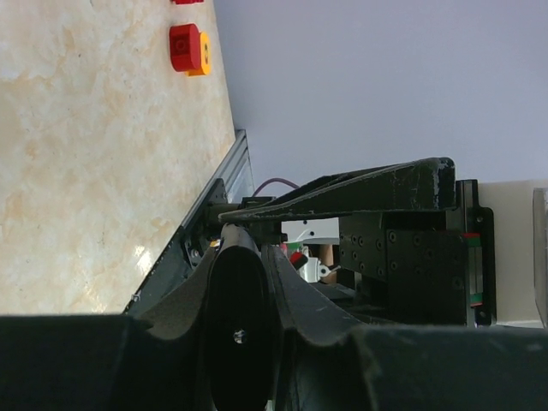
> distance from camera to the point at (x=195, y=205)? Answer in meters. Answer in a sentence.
The z-distance from the camera to the point at (x=195, y=205) is 0.605 meters.
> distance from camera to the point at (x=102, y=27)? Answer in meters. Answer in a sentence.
The z-distance from the camera to the point at (x=102, y=27) is 0.368 meters.
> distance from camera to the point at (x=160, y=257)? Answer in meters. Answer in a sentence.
The z-distance from the camera to the point at (x=160, y=257) is 0.493 meters.
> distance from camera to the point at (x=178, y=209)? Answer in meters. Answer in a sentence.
The z-distance from the camera to the point at (x=178, y=209) is 0.545 meters.
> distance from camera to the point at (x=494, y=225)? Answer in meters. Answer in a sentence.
The z-distance from the camera to the point at (x=494, y=225) is 0.163 meters.
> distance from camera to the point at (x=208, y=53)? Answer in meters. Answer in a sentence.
The z-distance from the camera to the point at (x=208, y=53) is 0.572 meters.
